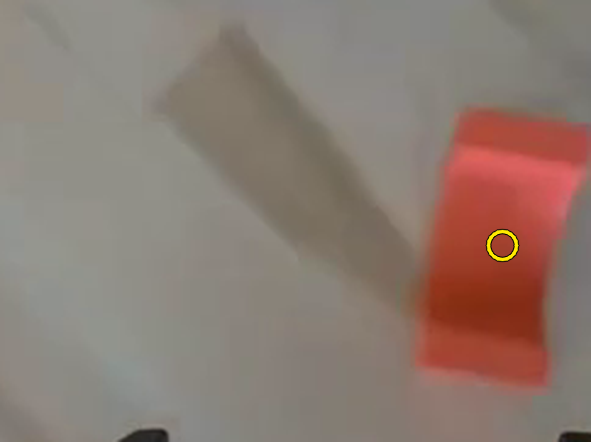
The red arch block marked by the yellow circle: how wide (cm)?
3.2
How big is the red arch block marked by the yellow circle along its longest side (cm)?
6.2
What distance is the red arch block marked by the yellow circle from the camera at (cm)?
19.7
